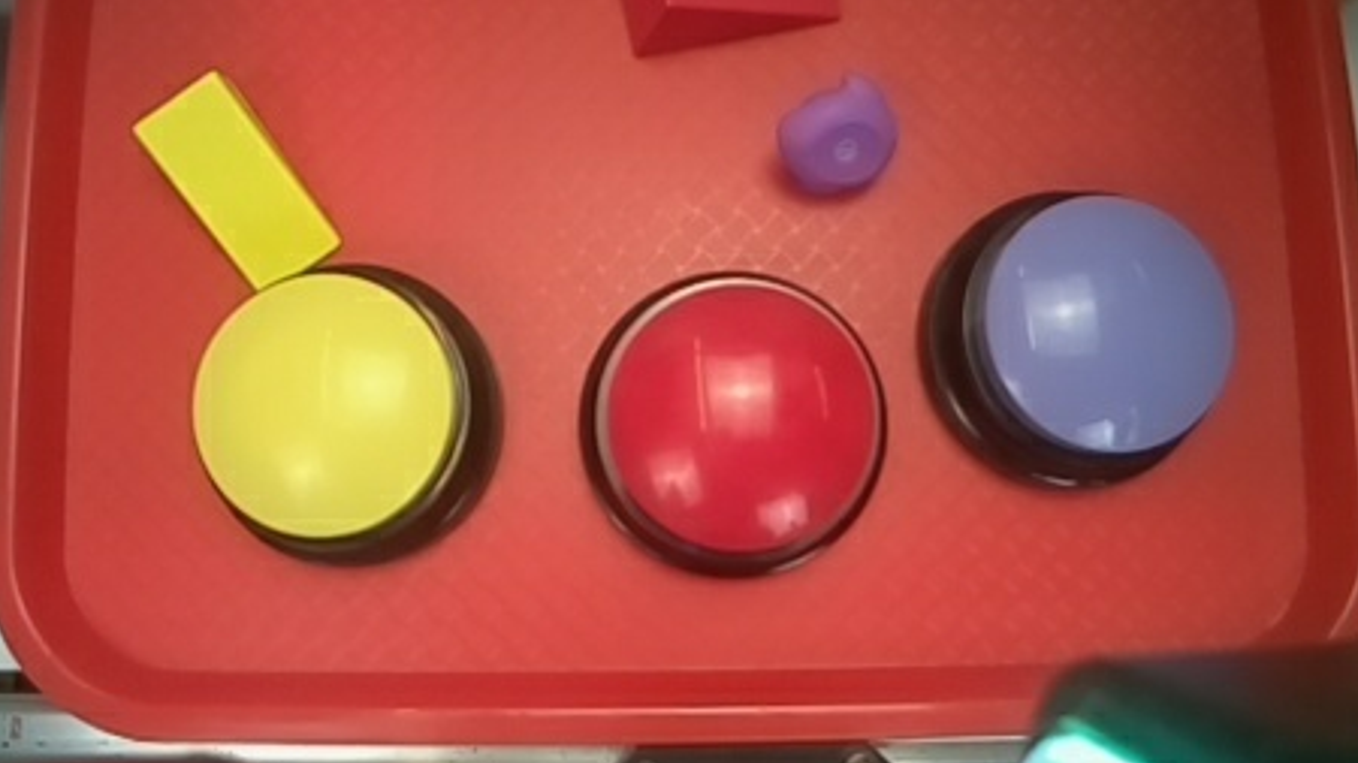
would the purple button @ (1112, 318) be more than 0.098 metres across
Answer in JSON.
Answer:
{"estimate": false}
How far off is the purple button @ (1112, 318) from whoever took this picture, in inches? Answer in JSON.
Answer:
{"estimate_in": 10.5}
